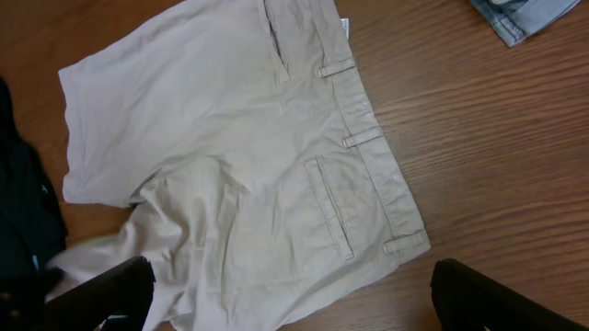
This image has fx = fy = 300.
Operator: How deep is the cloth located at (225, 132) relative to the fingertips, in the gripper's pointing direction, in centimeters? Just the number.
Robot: 37.2
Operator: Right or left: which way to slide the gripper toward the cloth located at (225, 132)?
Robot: left
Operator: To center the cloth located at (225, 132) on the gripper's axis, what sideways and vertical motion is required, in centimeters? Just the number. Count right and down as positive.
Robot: [-10.6, 7.8]
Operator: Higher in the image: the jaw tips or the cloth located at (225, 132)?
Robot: the cloth located at (225, 132)
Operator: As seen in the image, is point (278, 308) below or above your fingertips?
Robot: below
